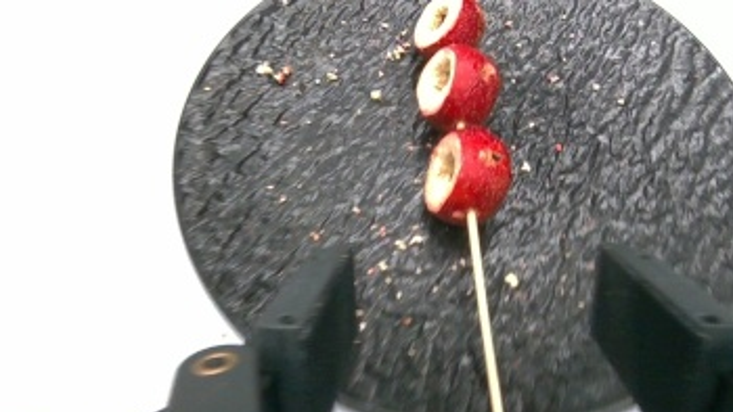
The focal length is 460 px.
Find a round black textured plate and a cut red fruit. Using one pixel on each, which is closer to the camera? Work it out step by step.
Round black textured plate: at (623, 120), depth ≈ 18.0 cm
Cut red fruit: at (468, 170), depth ≈ 14.5 cm
Compare the depths: 14.5 < 18.0
Answer: cut red fruit
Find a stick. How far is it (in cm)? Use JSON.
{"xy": [497, 402], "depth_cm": 12.0}
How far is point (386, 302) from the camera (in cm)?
14.4
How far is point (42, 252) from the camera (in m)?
0.160
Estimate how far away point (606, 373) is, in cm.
13.1
